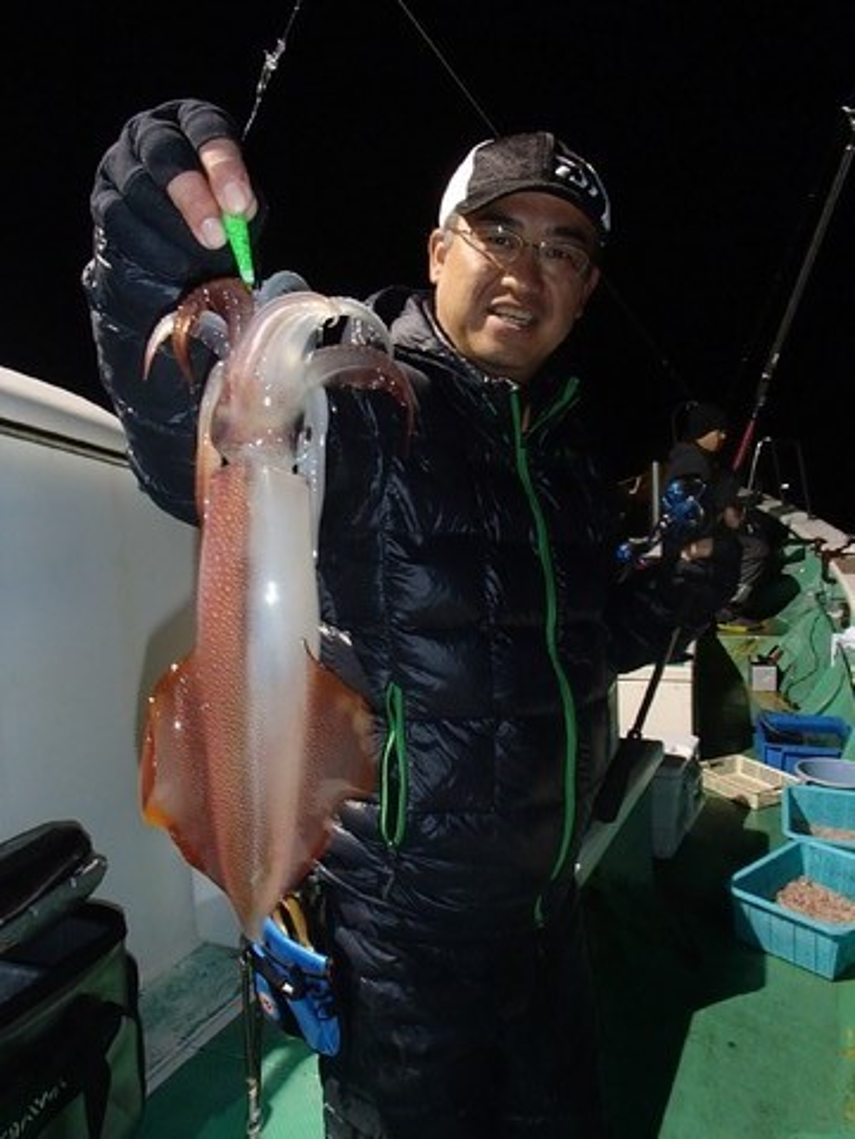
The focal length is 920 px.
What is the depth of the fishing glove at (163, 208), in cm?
55.0
